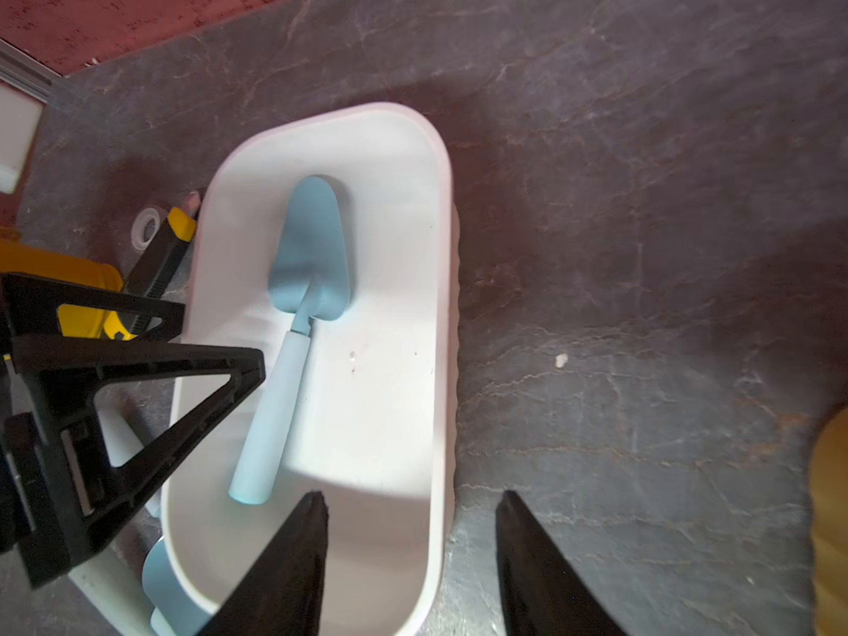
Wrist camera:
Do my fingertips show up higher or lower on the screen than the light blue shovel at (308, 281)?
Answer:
lower
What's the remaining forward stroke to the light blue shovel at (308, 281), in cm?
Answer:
around 16.3 cm
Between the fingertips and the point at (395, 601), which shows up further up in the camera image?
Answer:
the fingertips
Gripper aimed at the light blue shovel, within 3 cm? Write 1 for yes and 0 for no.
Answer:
0
